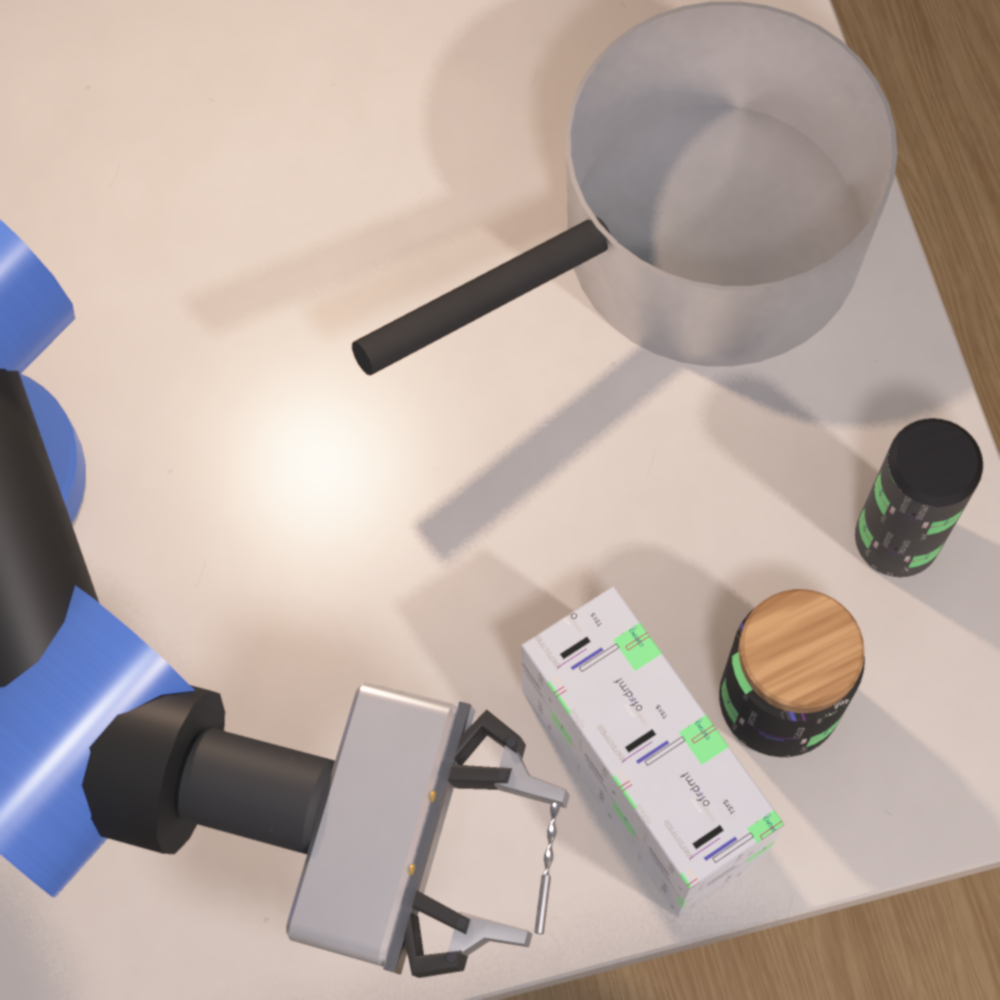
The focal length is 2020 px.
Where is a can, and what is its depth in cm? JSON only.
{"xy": [918, 496], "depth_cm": 111.7}
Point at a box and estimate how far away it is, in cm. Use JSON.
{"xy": [647, 751], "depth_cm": 110.4}
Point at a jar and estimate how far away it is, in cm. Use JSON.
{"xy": [791, 672], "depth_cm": 110.2}
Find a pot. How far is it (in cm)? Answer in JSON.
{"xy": [702, 191], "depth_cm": 133.0}
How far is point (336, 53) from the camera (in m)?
1.38
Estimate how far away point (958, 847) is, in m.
1.18
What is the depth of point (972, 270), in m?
2.01
